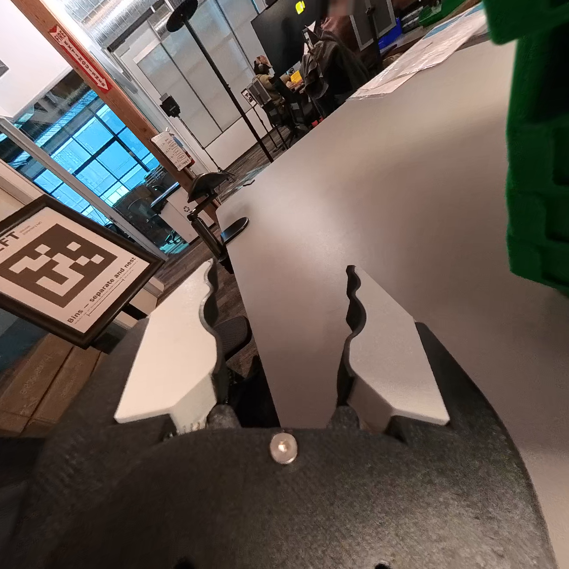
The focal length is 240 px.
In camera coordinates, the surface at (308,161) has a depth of 512 mm.
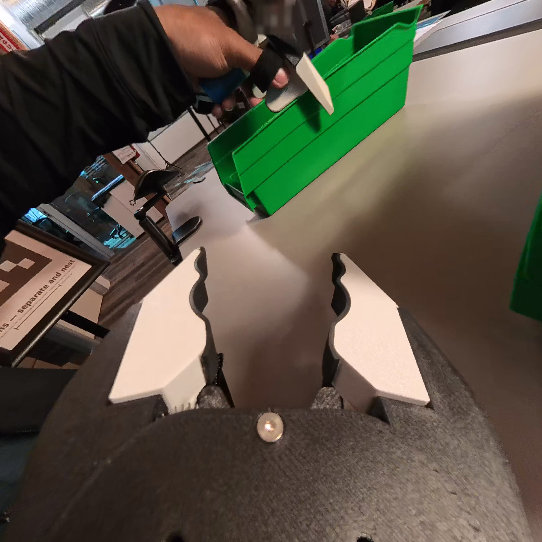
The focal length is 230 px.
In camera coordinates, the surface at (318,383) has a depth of 156 mm.
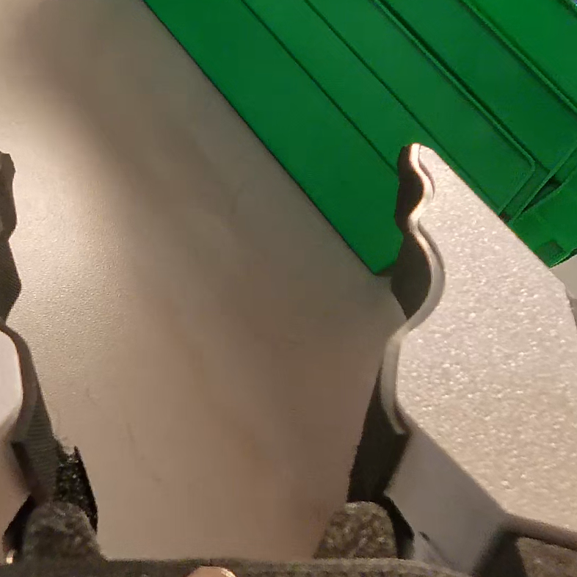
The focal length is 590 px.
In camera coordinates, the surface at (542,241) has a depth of 398 mm.
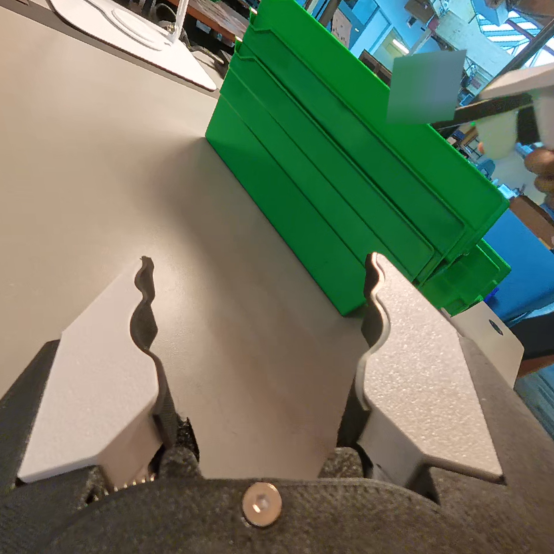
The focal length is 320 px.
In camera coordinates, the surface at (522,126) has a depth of 334 mm.
